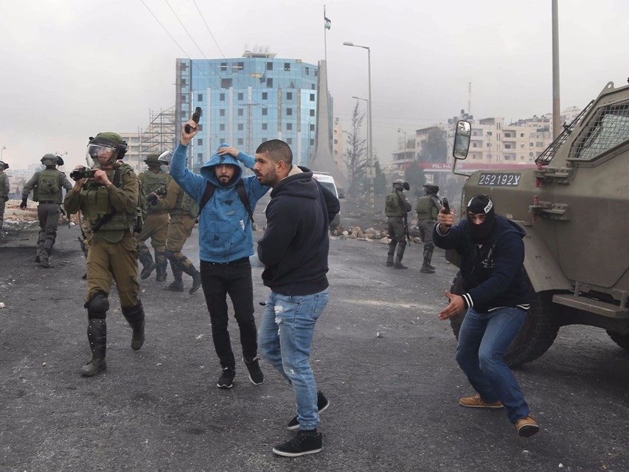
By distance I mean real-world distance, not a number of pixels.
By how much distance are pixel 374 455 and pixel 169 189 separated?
620 cm

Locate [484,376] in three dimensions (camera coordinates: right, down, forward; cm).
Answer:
(114, 94, 446)

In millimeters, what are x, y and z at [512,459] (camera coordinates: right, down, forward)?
(1112, 1260, 3731)

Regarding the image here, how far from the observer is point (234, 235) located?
4721 mm

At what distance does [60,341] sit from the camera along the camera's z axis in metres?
6.05

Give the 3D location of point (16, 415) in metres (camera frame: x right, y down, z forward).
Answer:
(-1.89, 1.14, 4.18)

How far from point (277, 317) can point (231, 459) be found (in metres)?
0.82

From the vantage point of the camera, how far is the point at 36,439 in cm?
382

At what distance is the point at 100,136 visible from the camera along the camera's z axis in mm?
5304

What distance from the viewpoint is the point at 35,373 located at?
16.6 ft

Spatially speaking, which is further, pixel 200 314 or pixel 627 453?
pixel 200 314

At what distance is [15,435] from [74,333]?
255 cm

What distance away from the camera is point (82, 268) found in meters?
10.6

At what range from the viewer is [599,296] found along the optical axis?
4.81 metres

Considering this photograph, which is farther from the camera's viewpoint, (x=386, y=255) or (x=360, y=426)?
(x=386, y=255)

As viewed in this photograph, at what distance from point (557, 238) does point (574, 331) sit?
2.62m

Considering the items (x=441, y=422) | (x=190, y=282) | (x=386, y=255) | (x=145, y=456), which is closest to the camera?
(x=145, y=456)

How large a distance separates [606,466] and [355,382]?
1896 millimetres

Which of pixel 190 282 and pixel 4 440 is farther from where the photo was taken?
pixel 190 282

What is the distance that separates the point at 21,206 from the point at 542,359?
8.20m

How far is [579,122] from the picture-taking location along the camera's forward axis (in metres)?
5.43

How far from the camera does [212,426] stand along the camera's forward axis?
4.10m

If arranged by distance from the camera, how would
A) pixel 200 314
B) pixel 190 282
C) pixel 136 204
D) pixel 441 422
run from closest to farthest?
pixel 441 422 → pixel 136 204 → pixel 200 314 → pixel 190 282
